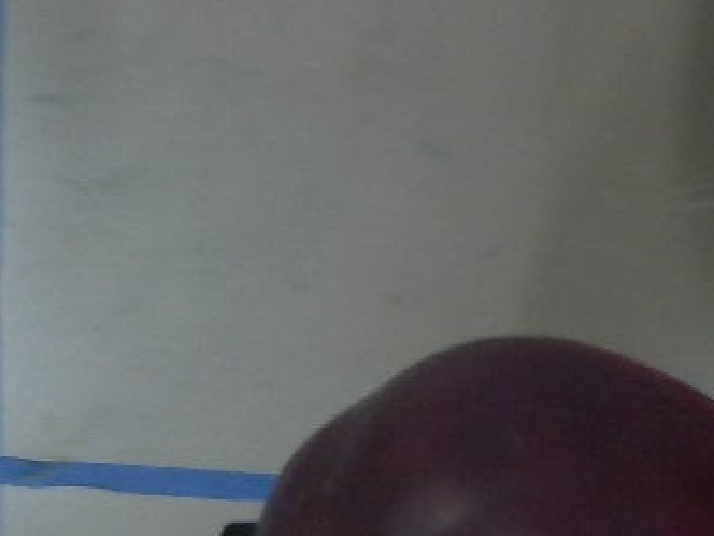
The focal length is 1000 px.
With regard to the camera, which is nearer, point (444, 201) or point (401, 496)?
point (401, 496)

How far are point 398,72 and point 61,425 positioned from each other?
0.495 feet

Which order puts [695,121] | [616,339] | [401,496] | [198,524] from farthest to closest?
[198,524] → [616,339] → [695,121] → [401,496]

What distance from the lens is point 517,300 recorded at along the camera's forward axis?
304mm

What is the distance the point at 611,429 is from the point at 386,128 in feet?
0.505

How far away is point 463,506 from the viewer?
14.8 centimetres

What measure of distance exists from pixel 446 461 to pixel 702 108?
0.175 meters

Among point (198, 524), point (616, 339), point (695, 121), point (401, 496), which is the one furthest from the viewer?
point (198, 524)

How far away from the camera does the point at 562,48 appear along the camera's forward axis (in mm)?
281

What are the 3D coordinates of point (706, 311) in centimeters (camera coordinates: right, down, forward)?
(10.7, 1.3, 30.3)

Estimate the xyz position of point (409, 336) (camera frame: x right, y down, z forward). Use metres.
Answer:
(0.016, 0.021, 0.309)

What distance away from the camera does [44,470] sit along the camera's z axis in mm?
326

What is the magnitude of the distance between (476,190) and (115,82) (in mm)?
109

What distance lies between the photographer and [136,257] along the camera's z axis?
1.000 ft

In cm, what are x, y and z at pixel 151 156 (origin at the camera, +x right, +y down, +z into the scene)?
(-6.0, -3.3, 29.5)

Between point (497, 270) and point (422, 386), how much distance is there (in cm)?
13.9

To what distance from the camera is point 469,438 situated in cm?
15.5

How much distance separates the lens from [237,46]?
28.5cm

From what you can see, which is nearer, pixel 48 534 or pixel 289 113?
pixel 289 113

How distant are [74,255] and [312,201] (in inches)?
2.86

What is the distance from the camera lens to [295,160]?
0.294 m

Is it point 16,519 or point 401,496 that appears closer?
point 401,496

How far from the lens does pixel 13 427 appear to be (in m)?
0.322
